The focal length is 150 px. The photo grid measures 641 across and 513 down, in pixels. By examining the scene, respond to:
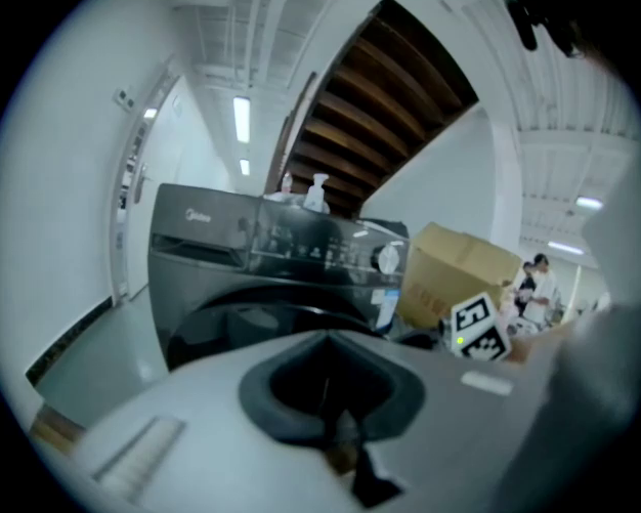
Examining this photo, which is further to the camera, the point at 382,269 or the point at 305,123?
the point at 305,123

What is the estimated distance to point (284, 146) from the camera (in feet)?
5.470

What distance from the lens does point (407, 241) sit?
37.2 centimetres

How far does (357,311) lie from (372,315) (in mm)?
54

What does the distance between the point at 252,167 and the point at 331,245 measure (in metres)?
4.505

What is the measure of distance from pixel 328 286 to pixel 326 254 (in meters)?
0.064

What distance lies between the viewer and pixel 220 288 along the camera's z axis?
0.783 ft

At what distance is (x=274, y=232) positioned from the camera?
0.826 feet

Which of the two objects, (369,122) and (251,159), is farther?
(251,159)

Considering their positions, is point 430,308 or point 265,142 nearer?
point 430,308

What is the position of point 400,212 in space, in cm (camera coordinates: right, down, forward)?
(96.6, -53.2, 168.3)

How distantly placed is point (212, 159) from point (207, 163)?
0.240 metres

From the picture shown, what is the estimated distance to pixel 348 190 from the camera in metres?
1.980

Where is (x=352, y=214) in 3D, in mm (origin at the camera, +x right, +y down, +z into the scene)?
(525, -688, 2427)

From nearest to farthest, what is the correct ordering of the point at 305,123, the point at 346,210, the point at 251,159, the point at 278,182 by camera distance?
the point at 305,123 → the point at 278,182 → the point at 346,210 → the point at 251,159

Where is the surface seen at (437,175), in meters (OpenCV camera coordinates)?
(1.211, -0.843, 1.245)

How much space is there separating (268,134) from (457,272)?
321.4 cm

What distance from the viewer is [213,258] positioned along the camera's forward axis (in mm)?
229

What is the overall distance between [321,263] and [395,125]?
176.8 centimetres

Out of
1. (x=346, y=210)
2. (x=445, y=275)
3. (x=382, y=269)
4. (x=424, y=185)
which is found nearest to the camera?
(x=382, y=269)

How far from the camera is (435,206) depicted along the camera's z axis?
4.244 feet

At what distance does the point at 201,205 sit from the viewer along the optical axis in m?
0.213

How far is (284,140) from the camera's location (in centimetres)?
162.4
